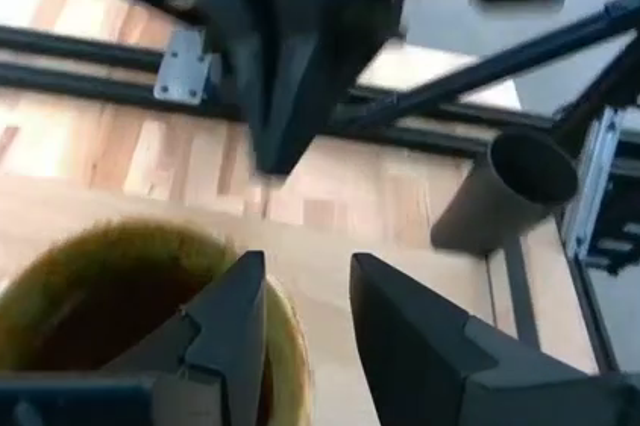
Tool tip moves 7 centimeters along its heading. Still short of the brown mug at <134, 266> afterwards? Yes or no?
no

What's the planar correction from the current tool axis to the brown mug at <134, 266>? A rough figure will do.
2 inches to the left, 1 inch down

